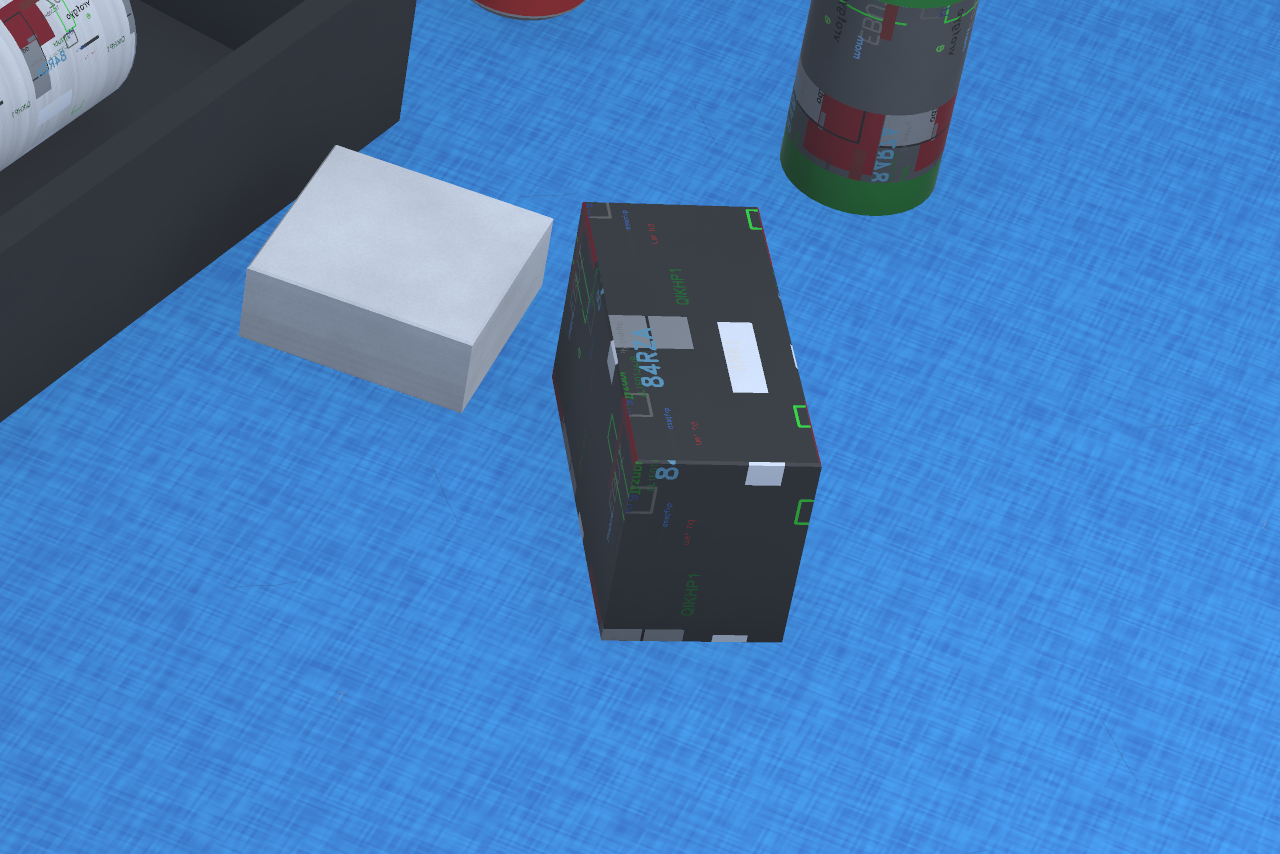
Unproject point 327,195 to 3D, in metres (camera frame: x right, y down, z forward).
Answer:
(-0.106, -0.078, 1.648)

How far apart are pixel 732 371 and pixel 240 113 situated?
0.206 m

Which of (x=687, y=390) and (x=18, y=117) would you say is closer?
(x=687, y=390)

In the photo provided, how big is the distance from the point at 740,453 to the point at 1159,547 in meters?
0.185

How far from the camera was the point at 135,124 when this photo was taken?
159.0cm

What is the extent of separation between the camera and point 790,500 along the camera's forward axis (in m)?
1.515

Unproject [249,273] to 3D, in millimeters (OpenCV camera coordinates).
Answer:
(-130, -51, 1614)

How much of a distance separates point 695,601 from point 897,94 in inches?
9.69

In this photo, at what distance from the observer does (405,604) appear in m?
1.545

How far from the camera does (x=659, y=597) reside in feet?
5.037

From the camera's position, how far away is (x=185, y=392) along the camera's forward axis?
160.7 centimetres

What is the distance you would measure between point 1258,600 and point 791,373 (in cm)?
18.6

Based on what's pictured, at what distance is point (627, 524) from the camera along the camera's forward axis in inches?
59.55

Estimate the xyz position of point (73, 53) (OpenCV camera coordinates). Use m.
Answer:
(-0.192, -0.127, 1.649)

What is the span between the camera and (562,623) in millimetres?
1549

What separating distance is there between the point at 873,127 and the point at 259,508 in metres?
0.281

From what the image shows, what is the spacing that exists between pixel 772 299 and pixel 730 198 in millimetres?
170

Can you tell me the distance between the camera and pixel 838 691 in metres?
1.544

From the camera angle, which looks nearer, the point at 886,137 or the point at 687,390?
the point at 687,390

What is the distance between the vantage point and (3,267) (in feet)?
5.037
